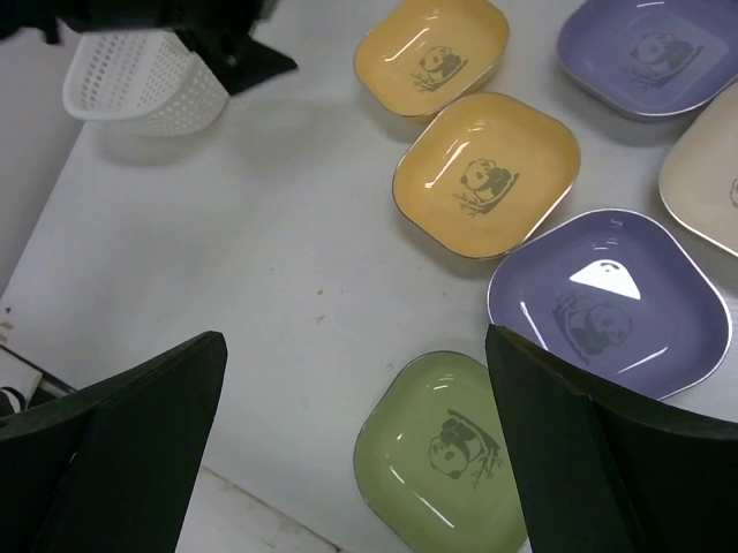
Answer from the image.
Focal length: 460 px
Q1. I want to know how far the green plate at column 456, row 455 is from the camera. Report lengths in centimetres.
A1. 36.6 centimetres

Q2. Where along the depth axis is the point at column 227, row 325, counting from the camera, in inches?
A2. 19.5 inches

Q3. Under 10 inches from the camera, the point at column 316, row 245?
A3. no

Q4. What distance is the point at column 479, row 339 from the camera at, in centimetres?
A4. 38.9 centimetres

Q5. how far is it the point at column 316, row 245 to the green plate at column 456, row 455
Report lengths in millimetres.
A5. 245 millimetres

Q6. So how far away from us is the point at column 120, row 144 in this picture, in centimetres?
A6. 66.4 centimetres

